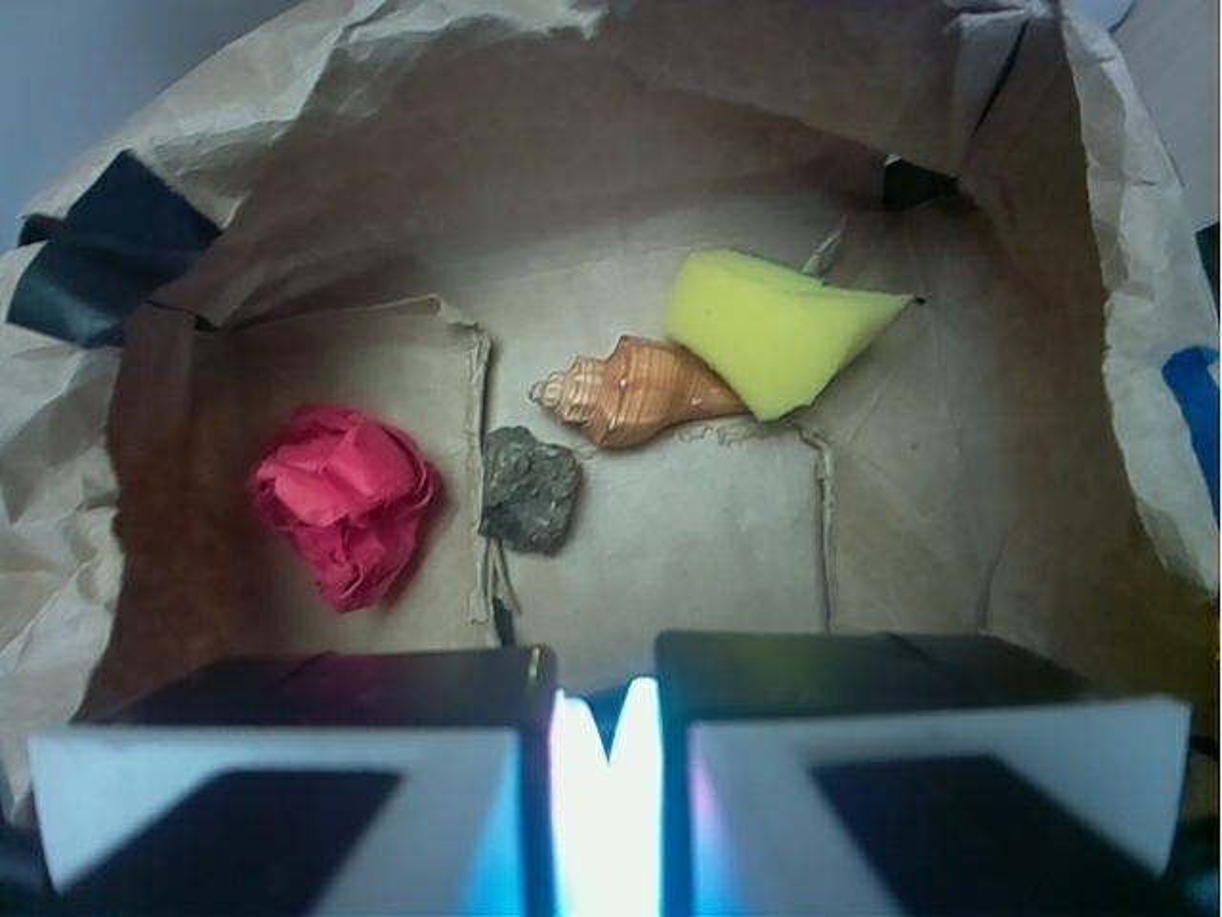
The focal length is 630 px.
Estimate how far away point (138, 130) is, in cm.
11.6
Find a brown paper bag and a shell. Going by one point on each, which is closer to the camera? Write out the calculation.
Brown paper bag: pixel (170, 136), depth: about 11.7 cm
Shell: pixel (640, 388), depth: about 18.4 cm
Compare the depths: 11.7 < 18.4
Closer to the camera: brown paper bag
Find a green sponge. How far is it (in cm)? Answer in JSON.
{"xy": [772, 331], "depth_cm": 17.1}
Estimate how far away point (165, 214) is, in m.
0.121
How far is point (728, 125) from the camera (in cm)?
19.3
